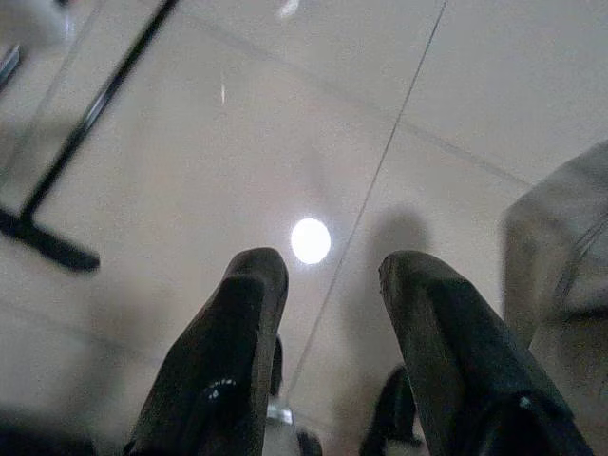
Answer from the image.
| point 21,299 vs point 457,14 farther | point 457,14 |
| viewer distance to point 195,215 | 67 cm |
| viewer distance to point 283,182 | 70 cm |
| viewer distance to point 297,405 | 67 cm |
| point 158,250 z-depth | 66 cm |
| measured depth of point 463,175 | 75 cm |
